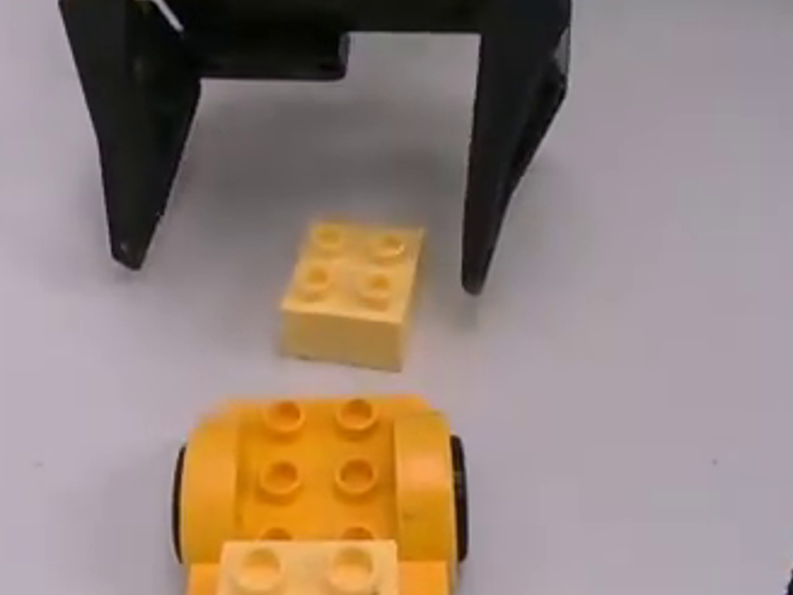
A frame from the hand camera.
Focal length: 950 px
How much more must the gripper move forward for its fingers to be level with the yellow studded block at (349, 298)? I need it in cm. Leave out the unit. 14.1
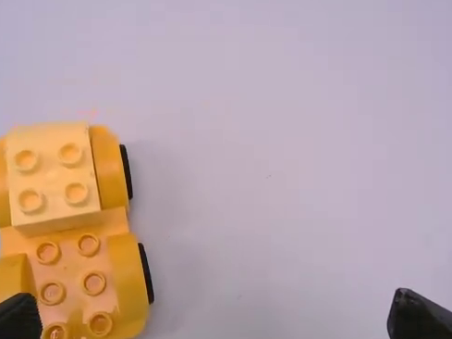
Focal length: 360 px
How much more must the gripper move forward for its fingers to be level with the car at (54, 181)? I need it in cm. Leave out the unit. 5.2
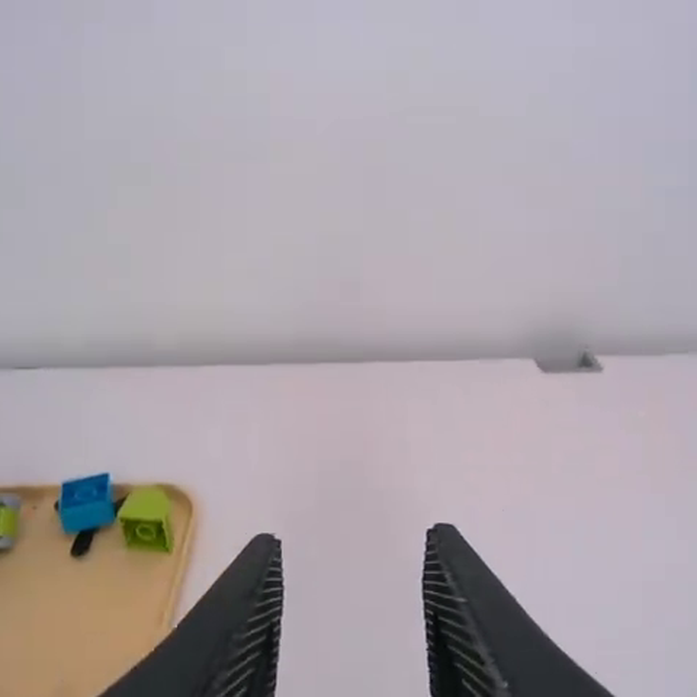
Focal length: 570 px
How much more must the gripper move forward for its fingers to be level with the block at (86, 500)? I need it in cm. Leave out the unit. 22.6
